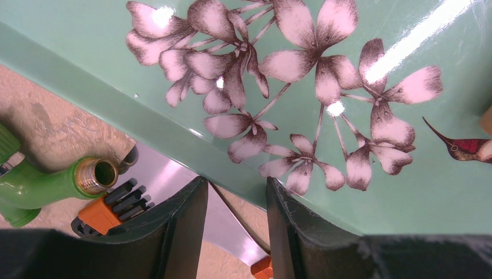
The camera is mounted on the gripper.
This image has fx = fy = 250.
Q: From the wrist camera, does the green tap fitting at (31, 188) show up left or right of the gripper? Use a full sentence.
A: To bring the tool in line with the green tap fitting at (31, 188), nudge it left.
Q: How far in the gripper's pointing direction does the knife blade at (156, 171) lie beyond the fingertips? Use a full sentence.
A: Looking down the gripper's axis, the fingertips are behind the knife blade at (156, 171) by 1.6 cm.
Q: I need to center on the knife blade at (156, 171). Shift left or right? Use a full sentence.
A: To grasp the knife blade at (156, 171), the jaws have to slide left.
